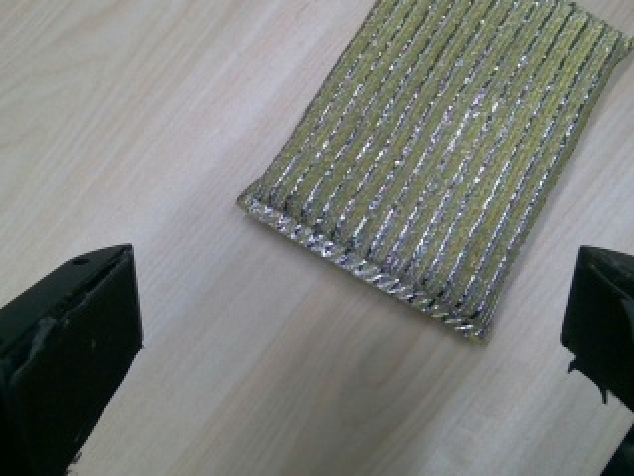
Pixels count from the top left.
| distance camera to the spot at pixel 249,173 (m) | 0.167 |
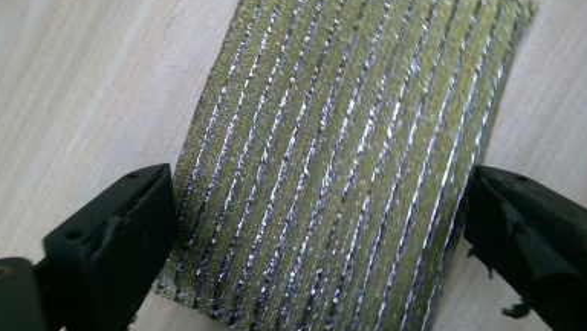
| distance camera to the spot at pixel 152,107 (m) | 0.118 |
